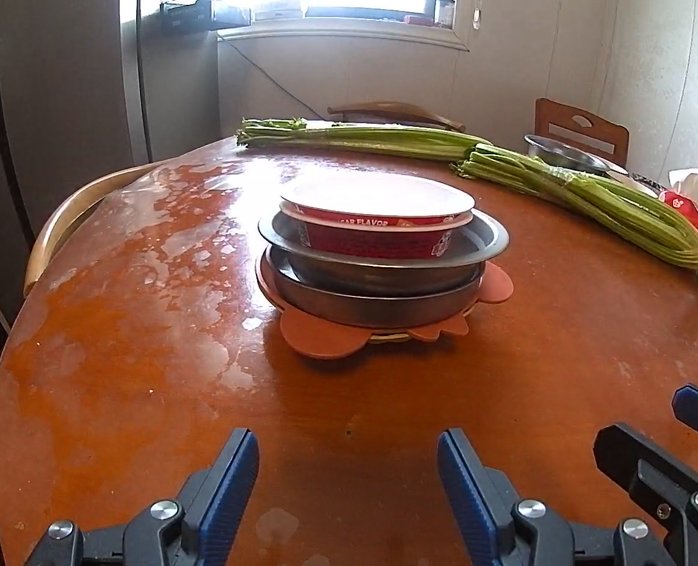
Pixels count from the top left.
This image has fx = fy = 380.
**Kindly provide the distance between the red paper bowl near (376, 216) and the metal plate near (386, 260).**
2.1 centimetres.

**Looking at this photo, is the spot at (345, 28) farther from the camera than the red paper bowl near (376, 216)?
A. No
B. Yes**
B. Yes

**Please compute the straight-line distance between the orange mat near (321, 335) and the spot at (210, 424).
A. 3.6 centimetres
B. 7.4 centimetres**
B. 7.4 centimetres

**dist the spot at (358, 39) to the spot at (593, 177)?
A. 106.2 centimetres
B. 153.4 centimetres**
A. 106.2 centimetres

**Which is farther from the spot the photo was taken from, the spot at (530, 329) or the orange mat near (321, 335)?
A. the orange mat near (321, 335)
B. the spot at (530, 329)**
B. the spot at (530, 329)

**What distance is there between the spot at (229, 510) and the spot at (205, 531)?**
1.6 centimetres.

**How much distance separates the camera from the metal plate near (386, 260)?
A. 29.2 centimetres
B. 82.2 centimetres
C. 17.4 centimetres
D. 49.0 centimetres**
C. 17.4 centimetres

